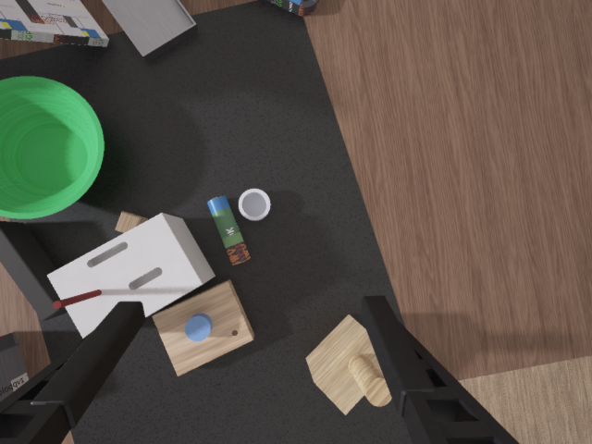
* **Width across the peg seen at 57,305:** 5 mm
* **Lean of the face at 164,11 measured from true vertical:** 90°
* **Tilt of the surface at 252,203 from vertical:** 90°
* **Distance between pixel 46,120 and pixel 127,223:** 124 mm
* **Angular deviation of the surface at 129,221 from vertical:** 90°
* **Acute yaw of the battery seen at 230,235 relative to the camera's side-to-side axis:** 68°
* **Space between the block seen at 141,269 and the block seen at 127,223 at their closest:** 4 mm
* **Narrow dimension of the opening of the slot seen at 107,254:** 6 mm
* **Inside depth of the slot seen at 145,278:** 7 mm
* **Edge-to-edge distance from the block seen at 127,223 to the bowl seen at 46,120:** 32 mm
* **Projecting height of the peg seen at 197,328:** 11 mm
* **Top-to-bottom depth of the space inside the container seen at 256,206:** 12 mm
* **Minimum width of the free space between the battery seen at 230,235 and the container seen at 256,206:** 8 mm
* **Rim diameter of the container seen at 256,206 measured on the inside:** 24 mm
